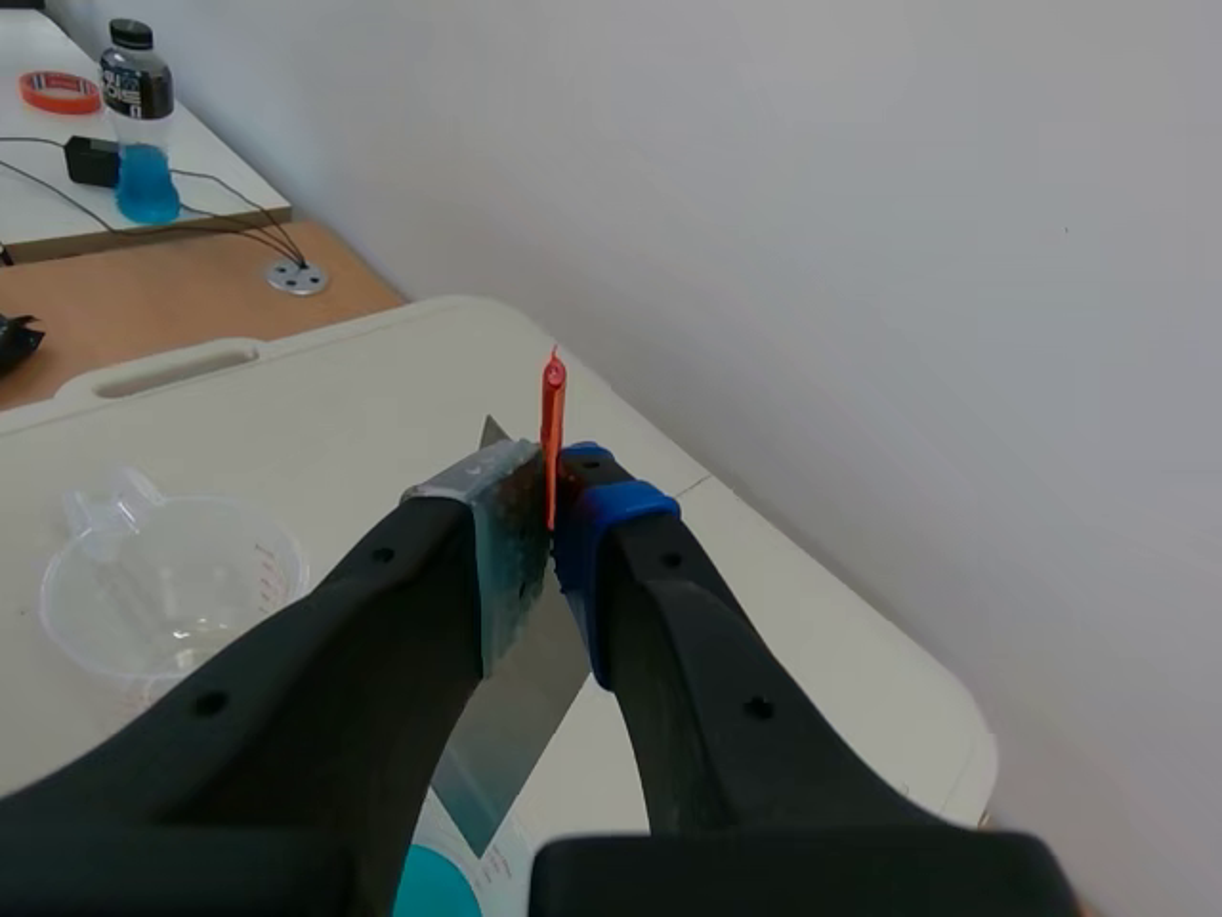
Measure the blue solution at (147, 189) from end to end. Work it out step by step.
Physical size ≈ 9.3 cm
Endpoints: (147, 146), (147, 224)
Size in pixels = 224 − 146 = 78 px
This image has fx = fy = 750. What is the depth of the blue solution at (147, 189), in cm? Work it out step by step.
Distance from the camera = focal length × physical size / size in pixels = 750 × 9.3 / 78 = 89.4 cm
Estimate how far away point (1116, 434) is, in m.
0.524
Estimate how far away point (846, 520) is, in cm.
69.0
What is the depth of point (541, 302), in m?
0.832
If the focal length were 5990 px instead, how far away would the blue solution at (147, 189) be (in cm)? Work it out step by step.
Distance from the camera = focal length × physical size / size in pixels = 5990 × 9.3 / 78 = 714.2 cm
